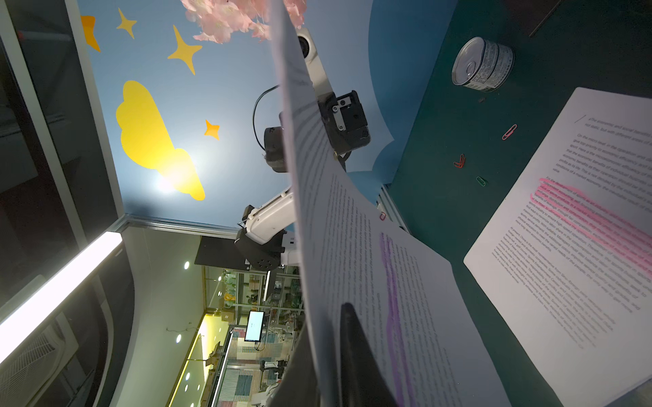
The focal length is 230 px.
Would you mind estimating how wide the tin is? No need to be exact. 96 mm
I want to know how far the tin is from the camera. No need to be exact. 393 mm
